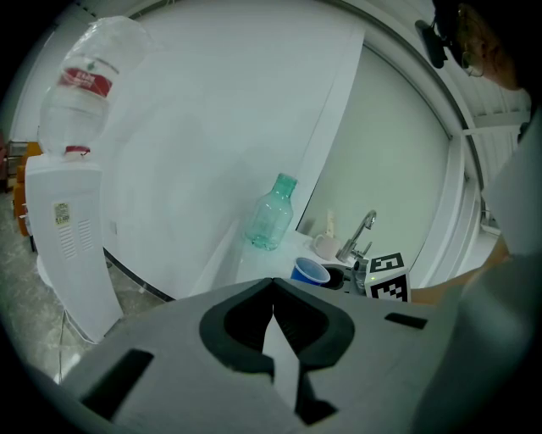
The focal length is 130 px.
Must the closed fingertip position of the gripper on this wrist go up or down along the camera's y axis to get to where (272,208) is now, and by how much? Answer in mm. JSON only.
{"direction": "up", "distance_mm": 76}

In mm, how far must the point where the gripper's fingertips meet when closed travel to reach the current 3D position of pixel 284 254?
319

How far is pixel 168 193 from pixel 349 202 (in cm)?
96.6

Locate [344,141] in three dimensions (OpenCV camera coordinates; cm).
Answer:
(42.3, -43.9, 62.2)

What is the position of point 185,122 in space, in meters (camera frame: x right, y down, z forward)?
(-0.389, -0.425, 0.434)

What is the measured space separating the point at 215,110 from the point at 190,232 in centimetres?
56.3

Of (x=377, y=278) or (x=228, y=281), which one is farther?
(x=228, y=281)

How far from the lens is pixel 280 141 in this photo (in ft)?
1.541

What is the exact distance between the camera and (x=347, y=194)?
26.97 inches

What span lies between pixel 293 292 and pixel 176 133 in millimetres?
719

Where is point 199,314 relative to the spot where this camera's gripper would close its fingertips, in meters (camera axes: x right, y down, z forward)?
(-0.047, -0.001, -0.056)

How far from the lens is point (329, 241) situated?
1.579 ft

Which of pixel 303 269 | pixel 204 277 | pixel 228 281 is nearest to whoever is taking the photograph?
pixel 204 277

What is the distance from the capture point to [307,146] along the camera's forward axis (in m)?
0.474

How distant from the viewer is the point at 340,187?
67.6cm

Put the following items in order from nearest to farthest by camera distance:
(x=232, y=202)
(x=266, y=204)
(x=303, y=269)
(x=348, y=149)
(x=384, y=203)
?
(x=303, y=269) < (x=266, y=204) < (x=232, y=202) < (x=348, y=149) < (x=384, y=203)

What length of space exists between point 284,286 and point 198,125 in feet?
2.160

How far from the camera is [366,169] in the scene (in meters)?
0.659

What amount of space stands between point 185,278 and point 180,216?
364 mm

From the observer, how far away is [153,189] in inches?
19.45

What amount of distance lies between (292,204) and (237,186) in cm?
23.8

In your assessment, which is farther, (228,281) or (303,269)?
(303,269)

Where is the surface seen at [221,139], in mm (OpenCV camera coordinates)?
(-206, -318, 461)

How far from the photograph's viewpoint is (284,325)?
8.5cm

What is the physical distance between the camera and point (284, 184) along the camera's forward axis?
1.235 ft

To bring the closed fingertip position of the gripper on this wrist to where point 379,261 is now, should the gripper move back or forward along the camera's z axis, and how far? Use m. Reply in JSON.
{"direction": "forward", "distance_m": 0.055}
